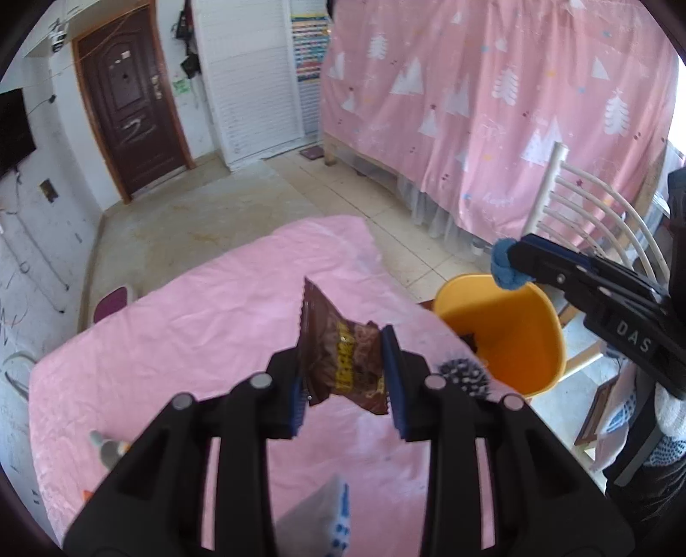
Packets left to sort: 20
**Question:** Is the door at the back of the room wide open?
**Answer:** No, the door at the back is closed.

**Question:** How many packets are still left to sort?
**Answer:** 20 packets

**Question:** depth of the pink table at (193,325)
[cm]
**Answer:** It's roughly 22.8 cm from the lens.

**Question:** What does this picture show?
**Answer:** A black gripper holds a small wrapped packet above a cloth-covered table, with another gripper at the right, a bucket and a chair nearby, and a door at the back of the room.

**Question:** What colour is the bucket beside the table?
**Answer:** The bucket is yellow-orange.

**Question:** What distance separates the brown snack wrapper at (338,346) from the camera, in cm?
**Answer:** Maybe 10.1 cm.

